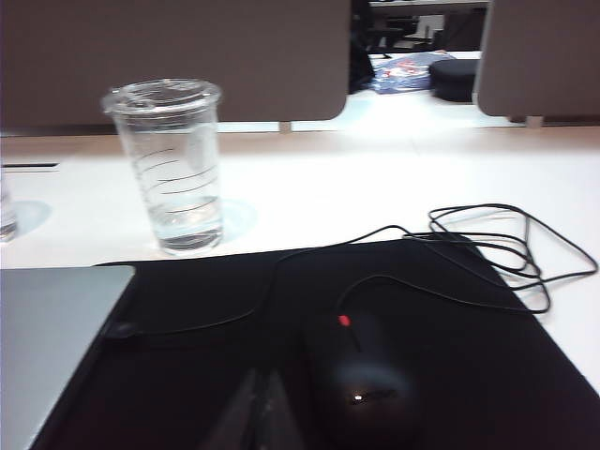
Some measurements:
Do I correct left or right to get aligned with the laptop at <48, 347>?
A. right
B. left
B
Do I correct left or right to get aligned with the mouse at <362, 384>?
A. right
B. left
A
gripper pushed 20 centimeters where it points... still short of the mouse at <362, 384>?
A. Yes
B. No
B
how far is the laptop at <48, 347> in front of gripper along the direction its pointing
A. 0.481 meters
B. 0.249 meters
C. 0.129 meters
C
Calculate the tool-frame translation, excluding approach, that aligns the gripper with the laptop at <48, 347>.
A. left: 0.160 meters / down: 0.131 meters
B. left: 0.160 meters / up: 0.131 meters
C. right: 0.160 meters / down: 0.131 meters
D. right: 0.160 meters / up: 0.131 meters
A
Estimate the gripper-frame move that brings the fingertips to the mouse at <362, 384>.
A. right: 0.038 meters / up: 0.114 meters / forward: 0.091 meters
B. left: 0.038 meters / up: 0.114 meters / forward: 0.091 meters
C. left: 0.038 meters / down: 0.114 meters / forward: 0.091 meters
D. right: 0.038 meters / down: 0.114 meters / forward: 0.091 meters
D
